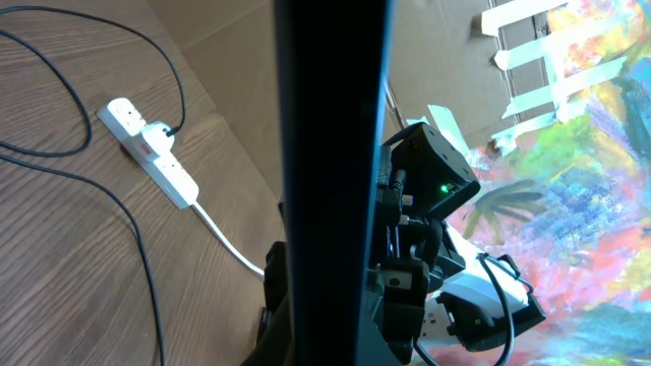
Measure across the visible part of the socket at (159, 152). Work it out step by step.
Actual size ≈ 20.4 cm
Edge pixels: (114, 99), (197, 195)
Size in pixels = √((197 − 114)² + (195 − 99)²) = 127 px
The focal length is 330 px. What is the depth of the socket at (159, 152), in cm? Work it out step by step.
Distance from the camera = focal length × actual size ÷ size in pixels = 330 × 20.4 ÷ 127 = 53.0 cm
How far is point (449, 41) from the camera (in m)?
0.833
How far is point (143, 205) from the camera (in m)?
0.514
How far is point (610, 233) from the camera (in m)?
1.117
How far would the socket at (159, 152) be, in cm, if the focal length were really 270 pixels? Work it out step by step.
Distance from the camera = focal length × actual size ÷ size in pixels = 270 × 20.4 ÷ 127 = 43.4 cm
